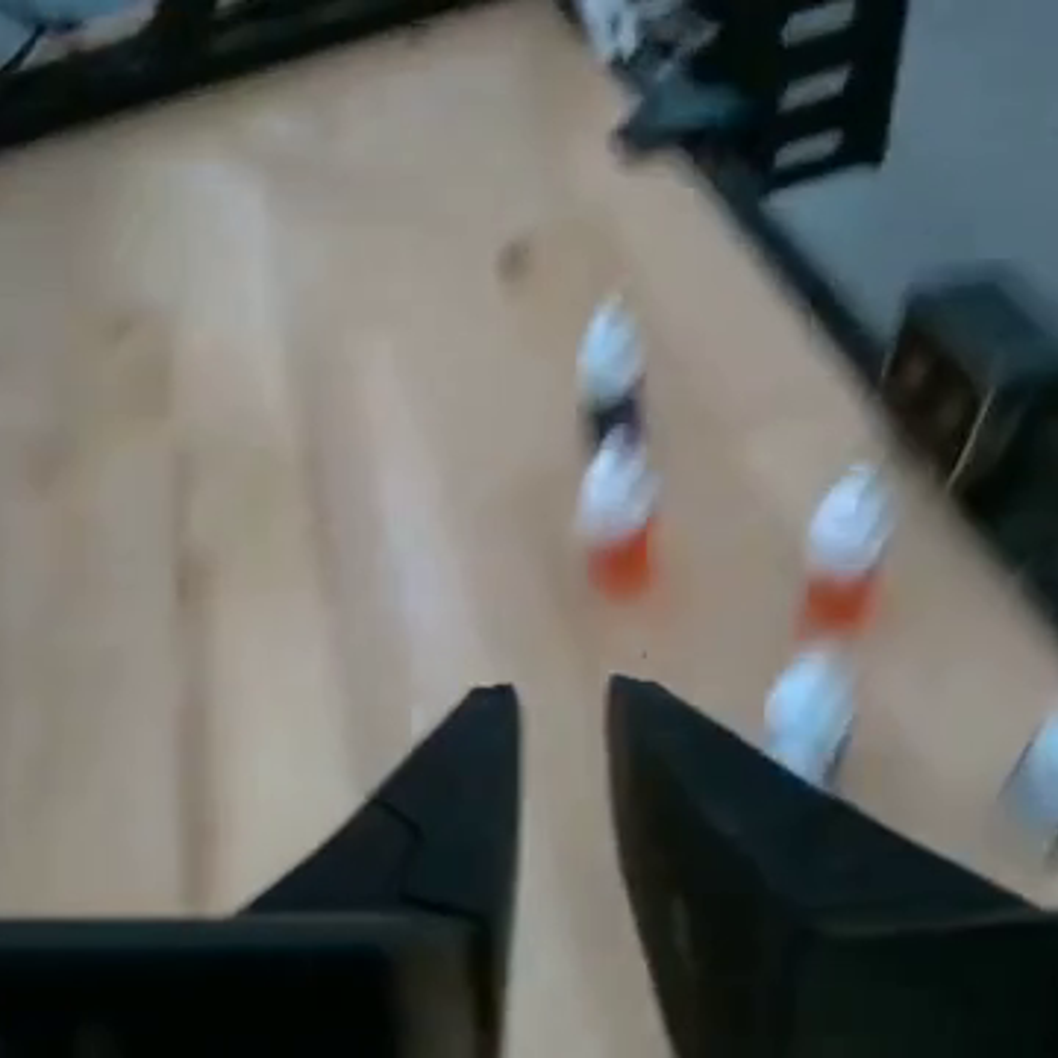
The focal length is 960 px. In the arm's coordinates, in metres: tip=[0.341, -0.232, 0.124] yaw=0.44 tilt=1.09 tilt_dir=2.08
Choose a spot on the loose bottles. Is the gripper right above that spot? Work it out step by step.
Loose bottles: at (615, 515)
Spot straight below the gripper: (601, 1023)
Offset right in the picture ≈ 0.017 m
Offset up in the picture ≈ 0.115 m
Picture right, in the arm's axes = (cos(yaw), sin(yaw)) = (cos(0.44), sin(0.44)) = (0.905, 0.426)
Picture up, in the arm's axes = (-sin(yaw), cos(yaw)) = (-0.426, 0.905)
Move = offset right × picture right + offset up × picture up = 0.017 × (0.905, 0.426) + 0.115 × (-0.426, 0.905) = (-0.034, 0.111) m
New position = tip + move = (0.341, -0.232) + (-0.034, 0.111) = (0.307, -0.121) m
Distance to move = √((-0.034)² + 0.111²) = 0.116 m
Lined up (within 0.02 m)? 0.116 ≥ 0.02, so no
